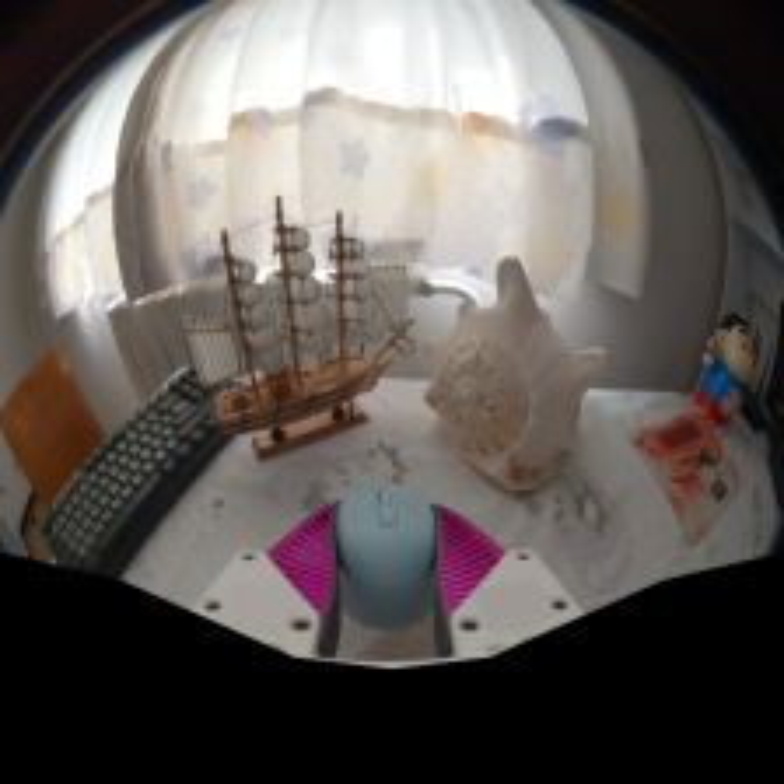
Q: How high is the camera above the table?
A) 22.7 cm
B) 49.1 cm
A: A
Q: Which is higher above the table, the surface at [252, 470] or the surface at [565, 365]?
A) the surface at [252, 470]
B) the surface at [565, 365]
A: B
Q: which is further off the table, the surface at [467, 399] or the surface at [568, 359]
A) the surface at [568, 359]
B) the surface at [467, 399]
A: A
